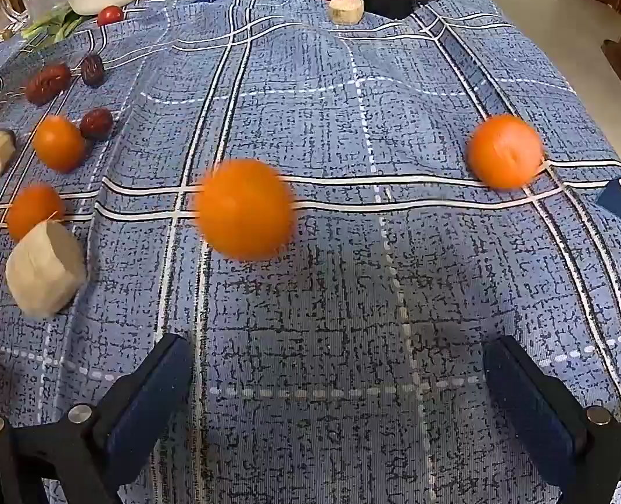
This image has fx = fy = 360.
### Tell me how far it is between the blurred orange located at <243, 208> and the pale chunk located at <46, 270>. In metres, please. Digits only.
0.083

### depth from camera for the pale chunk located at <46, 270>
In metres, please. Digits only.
0.108

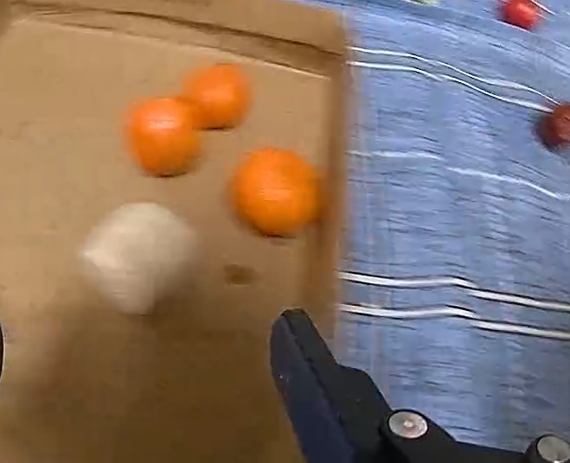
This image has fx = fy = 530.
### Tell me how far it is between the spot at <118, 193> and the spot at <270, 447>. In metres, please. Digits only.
0.123

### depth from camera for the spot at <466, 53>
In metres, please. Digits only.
0.334

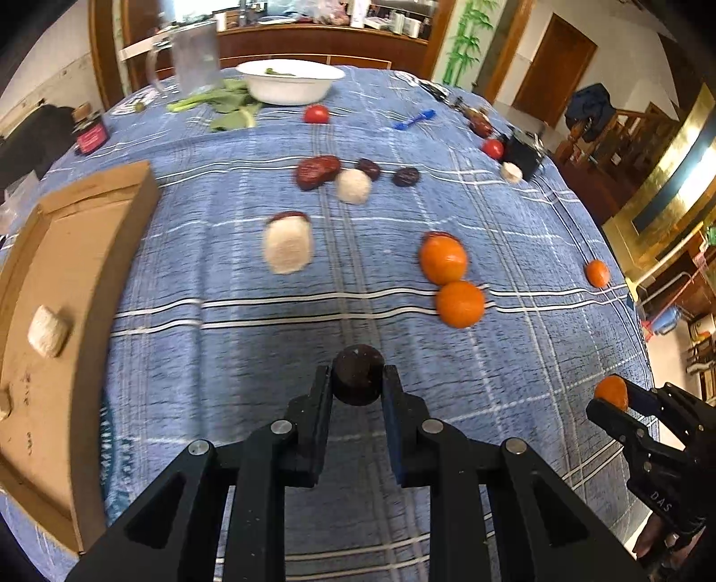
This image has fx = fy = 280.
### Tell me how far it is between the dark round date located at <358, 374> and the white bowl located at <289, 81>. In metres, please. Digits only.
0.344

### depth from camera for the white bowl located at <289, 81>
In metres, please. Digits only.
0.252

